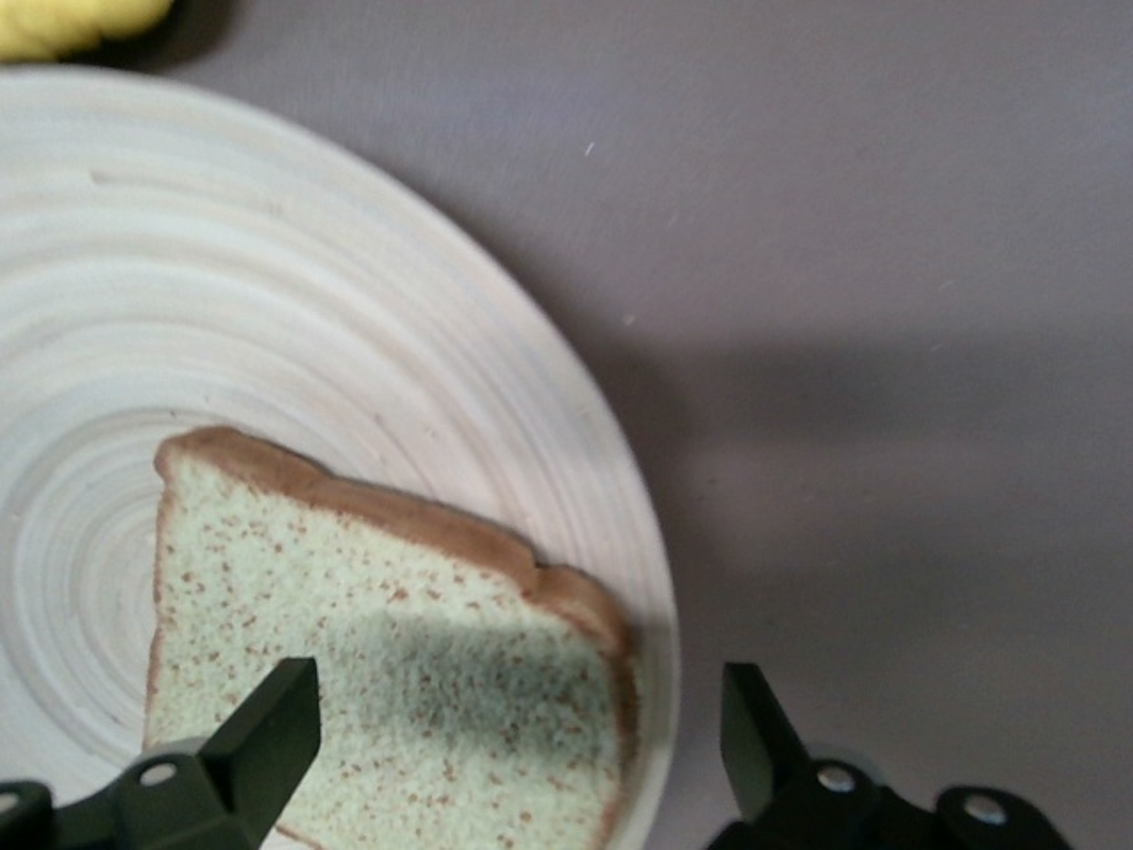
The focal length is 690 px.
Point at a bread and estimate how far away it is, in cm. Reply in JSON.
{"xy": [478, 664], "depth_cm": 17.3}
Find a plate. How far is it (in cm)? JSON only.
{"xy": [209, 266], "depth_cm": 17.6}
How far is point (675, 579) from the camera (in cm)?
21.3
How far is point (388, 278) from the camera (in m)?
0.167
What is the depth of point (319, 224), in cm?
16.4
